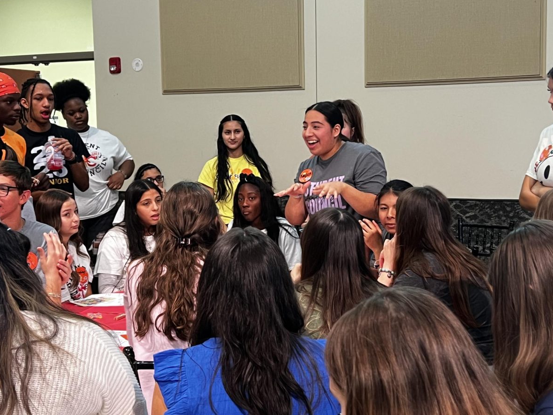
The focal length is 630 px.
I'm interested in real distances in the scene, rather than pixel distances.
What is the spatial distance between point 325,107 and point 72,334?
2480 millimetres

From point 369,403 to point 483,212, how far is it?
4596 millimetres

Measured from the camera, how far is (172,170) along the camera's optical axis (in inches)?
234

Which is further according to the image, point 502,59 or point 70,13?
point 70,13

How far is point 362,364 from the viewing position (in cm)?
83

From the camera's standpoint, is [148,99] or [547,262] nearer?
[547,262]

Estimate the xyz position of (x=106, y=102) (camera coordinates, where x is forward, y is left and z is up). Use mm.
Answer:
(6104, 1657, 1024)

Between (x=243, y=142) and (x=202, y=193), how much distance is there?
2.63 m

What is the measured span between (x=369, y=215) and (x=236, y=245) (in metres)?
1.94

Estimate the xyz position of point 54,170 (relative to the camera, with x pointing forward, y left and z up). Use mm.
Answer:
(4116, 1460, 246)

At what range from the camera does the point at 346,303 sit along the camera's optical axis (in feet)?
6.71

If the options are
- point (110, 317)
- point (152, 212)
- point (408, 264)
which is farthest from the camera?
point (152, 212)

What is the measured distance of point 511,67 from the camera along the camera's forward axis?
16.3 ft

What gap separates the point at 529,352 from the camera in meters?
1.33

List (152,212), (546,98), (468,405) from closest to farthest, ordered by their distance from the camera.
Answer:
(468,405), (152,212), (546,98)

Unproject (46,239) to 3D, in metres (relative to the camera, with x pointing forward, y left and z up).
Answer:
(2.32, 0.85, -0.12)

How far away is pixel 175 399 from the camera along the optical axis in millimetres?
1350

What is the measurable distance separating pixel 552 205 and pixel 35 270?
213 centimetres

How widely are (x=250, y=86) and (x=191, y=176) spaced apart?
1.02 m

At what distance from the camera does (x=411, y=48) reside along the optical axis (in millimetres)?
5182

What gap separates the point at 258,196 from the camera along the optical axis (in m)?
3.90

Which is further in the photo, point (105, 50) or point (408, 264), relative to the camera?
point (105, 50)

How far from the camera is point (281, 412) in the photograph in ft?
4.33
